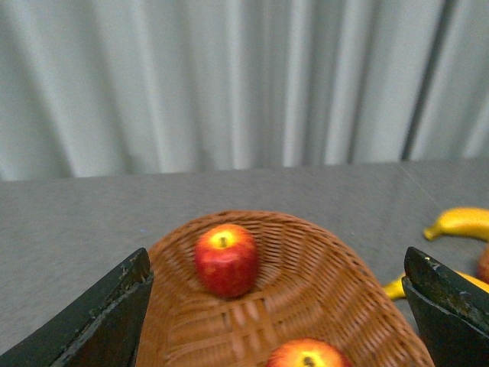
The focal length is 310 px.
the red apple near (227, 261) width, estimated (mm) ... 64
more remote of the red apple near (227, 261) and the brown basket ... brown basket
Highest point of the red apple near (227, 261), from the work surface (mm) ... 82
